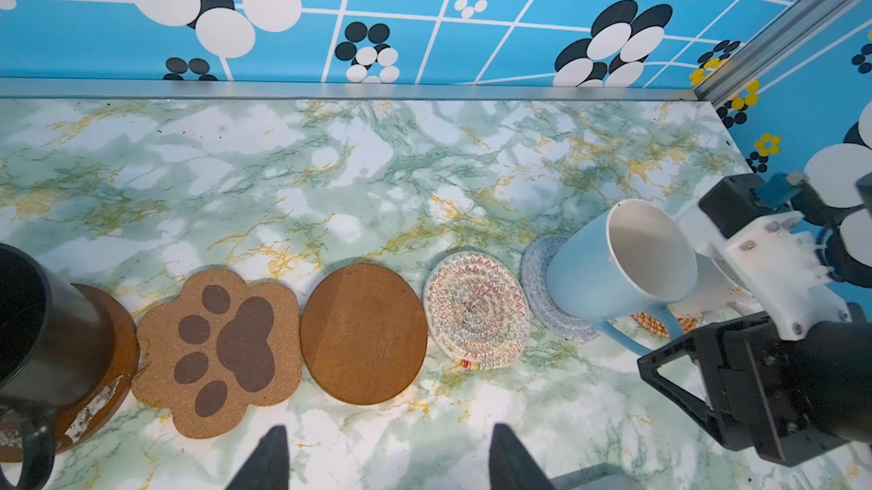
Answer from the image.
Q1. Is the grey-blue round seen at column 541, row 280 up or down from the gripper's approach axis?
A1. down

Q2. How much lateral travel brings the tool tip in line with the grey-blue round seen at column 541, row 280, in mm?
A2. 161 mm right

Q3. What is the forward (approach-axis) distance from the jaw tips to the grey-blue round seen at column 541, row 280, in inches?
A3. 10.8 in

